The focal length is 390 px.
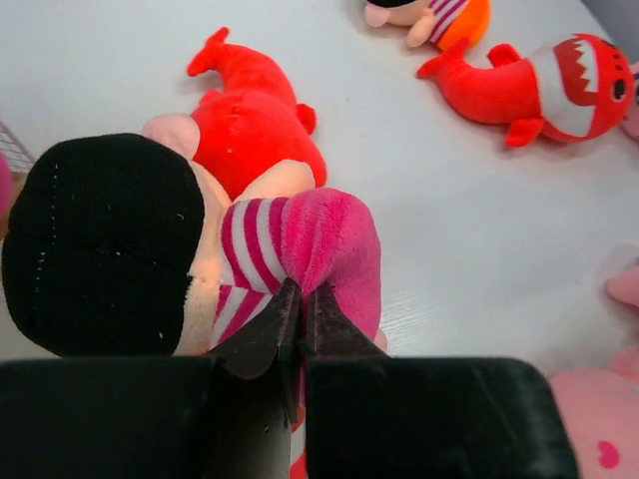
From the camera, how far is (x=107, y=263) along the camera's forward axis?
16.2cm

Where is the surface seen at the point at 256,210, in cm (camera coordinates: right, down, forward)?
(-2.8, -1.5, 16.6)

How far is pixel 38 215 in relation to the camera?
0.504 feet

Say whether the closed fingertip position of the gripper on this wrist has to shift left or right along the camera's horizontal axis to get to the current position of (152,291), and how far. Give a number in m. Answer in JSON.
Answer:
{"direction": "left", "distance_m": 0.067}

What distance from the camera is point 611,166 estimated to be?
471 mm

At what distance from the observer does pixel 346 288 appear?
0.468ft

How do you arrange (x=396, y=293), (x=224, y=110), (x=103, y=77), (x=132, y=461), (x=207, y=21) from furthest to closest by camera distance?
(x=207, y=21) → (x=103, y=77) → (x=396, y=293) → (x=224, y=110) → (x=132, y=461)

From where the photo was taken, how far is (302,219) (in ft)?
0.47

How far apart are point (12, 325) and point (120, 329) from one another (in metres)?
0.20

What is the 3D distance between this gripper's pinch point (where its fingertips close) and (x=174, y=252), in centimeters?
6.3

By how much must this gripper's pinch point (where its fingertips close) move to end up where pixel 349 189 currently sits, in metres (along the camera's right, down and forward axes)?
(0.033, -0.072, 0.242)

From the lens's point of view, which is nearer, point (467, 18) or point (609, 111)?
point (609, 111)

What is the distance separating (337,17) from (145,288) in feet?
1.51

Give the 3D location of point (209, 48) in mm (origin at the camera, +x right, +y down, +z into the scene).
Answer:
(-113, -197, 388)

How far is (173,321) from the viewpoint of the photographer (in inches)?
6.62

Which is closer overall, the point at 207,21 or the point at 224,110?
the point at 224,110

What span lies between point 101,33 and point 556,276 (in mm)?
543

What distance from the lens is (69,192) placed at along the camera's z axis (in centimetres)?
15.8

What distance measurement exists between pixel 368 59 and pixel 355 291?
410mm

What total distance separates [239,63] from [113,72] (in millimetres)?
142

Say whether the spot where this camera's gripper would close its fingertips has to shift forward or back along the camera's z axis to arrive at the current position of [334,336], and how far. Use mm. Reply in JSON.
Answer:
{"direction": "back", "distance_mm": 59}

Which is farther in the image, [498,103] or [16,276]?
[498,103]

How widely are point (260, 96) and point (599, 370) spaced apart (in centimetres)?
33.9

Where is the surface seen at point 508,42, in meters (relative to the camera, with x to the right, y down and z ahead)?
(0.259, -0.282, 0.537)

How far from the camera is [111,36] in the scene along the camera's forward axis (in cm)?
41.8

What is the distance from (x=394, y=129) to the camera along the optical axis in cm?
43.4

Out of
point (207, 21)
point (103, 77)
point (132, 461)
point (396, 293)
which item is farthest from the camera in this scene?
point (207, 21)
